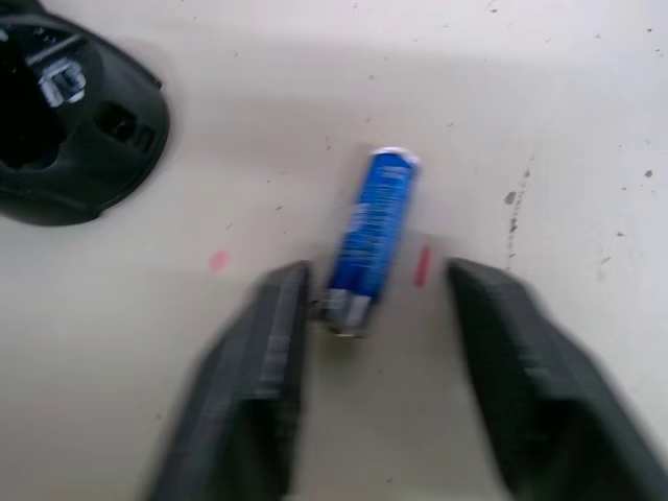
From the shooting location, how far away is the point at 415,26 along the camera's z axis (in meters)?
0.136

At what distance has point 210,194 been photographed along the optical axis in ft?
0.381

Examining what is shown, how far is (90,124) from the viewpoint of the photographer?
4.10 inches

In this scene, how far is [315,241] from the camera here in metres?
0.108

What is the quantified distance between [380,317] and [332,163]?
0.046 m

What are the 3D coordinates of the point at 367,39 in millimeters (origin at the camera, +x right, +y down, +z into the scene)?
(12, -68, 134)

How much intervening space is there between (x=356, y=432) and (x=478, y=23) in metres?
0.131

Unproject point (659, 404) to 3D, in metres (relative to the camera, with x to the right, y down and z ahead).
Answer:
(0.072, 0.034, 0.089)

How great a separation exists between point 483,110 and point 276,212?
6.9 centimetres

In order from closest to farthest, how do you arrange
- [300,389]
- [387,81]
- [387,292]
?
[300,389]
[387,292]
[387,81]

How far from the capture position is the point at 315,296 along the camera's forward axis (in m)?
0.102

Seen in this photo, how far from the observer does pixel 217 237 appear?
0.363 ft

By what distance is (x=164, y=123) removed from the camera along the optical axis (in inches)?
4.77

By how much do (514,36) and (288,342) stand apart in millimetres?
126

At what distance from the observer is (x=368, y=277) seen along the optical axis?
0.312 ft

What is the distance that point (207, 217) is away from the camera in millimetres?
113

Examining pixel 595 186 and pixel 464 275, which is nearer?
pixel 464 275

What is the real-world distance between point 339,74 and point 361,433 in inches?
4.06

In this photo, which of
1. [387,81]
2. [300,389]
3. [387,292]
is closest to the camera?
[300,389]

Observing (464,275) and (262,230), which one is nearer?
(464,275)

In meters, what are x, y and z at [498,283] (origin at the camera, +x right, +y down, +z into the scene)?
(0.031, 0.007, 0.077)

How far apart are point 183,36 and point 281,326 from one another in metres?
0.119

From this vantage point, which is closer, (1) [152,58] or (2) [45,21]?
(2) [45,21]
